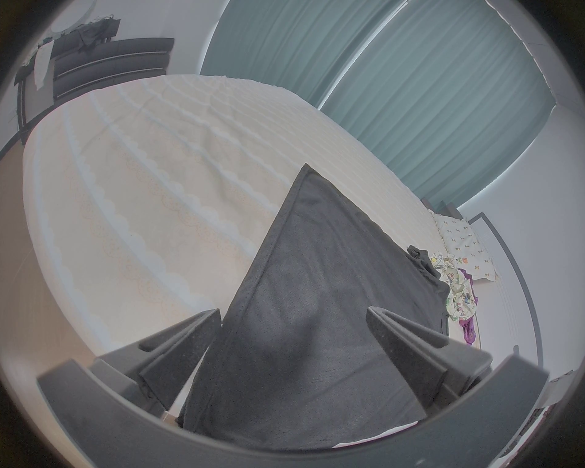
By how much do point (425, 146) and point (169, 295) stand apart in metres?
1.867

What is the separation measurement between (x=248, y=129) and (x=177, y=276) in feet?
1.099

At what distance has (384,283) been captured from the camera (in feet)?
0.840

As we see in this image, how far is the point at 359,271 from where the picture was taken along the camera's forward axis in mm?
236

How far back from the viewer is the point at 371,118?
1140 mm

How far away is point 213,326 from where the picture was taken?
0.085 m

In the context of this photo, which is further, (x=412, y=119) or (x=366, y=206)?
(x=412, y=119)

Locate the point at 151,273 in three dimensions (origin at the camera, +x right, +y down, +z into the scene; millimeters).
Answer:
(-122, 34, 108)

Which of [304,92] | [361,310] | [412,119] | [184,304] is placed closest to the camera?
[184,304]

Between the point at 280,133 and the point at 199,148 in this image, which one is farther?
the point at 280,133

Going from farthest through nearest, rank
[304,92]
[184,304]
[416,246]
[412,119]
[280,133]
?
[304,92]
[412,119]
[416,246]
[280,133]
[184,304]

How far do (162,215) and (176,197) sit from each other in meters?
0.028

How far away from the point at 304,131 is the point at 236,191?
433mm

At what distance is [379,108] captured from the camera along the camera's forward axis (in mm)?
1053

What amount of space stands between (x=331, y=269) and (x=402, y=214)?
0.557m

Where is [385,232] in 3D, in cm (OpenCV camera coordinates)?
(24.2, -0.3, 37.8)

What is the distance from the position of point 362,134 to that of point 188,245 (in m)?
1.647

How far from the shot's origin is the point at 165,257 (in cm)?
12.1

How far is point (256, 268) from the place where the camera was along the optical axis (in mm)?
156

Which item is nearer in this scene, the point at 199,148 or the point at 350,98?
the point at 199,148

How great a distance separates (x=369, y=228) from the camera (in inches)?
12.67

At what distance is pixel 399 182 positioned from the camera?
1.003m

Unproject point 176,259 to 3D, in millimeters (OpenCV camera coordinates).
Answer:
(-107, 23, 126)
